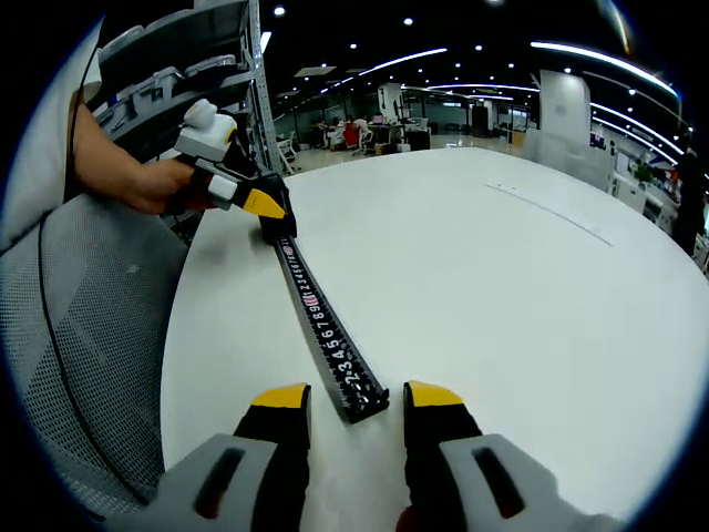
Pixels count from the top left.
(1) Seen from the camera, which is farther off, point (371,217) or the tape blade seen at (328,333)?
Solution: point (371,217)
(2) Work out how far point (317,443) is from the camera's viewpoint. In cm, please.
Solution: about 10.5 cm
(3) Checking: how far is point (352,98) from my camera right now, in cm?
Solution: about 501.5 cm
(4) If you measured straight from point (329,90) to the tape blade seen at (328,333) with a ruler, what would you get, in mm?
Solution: about 6891 mm
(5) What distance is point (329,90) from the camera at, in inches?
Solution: about 191.0 in
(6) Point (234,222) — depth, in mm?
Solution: about 402 mm
